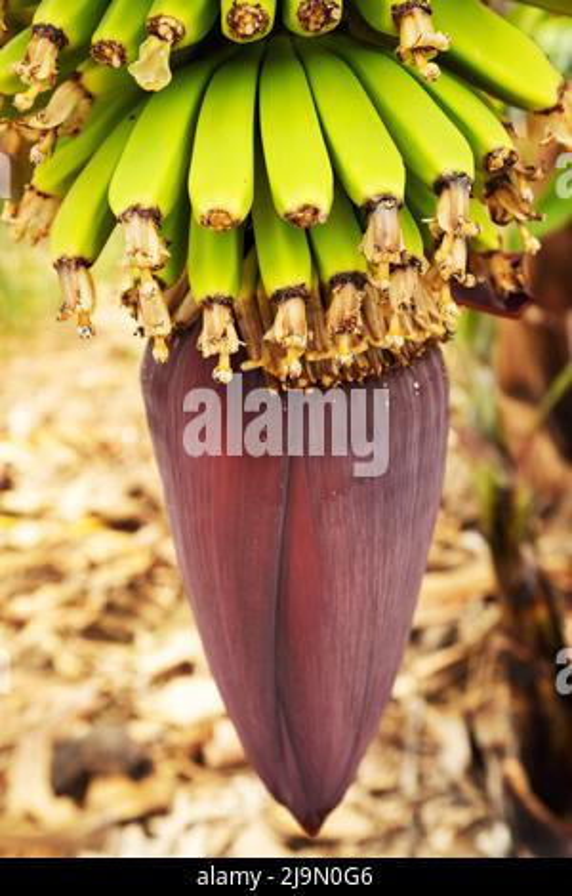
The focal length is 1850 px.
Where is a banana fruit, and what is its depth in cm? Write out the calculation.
Location: (292, 140)
Endpoints: (275, 39), (307, 225)
Size in pixels = √((307 − 275)² + (225 − 39)²) = 189 px
True size ≈ 7.6 cm
Distance from the camera = focal length × true size ÷ size in pixels = 1850 × 7.6 ÷ 189 = 74.4 cm
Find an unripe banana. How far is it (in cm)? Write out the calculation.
Location: (418, 136)
Endpoints: (349, 39), (473, 231)
Size in pixels = √((473 − 349)² + (231 − 39)²) = 229 px
True size ≈ 9.3 cm
Distance from the camera = focal length × true size ÷ size in pixels = 1850 × 9.3 ÷ 229 = 75.1 cm
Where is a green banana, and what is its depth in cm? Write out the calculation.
Location: (359, 153)
Endpoints: (325, 39), (386, 281)
Size in pixels = √((386 − 325)² + (281 − 39)²) = 250 px
True size ≈ 10.0 cm
Distance from the camera = focal length × true size ÷ size in pixels = 1850 × 10.0 ÷ 250 = 74.0 cm
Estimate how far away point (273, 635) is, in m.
0.839
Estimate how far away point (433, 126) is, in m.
0.747
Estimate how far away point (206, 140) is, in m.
0.749
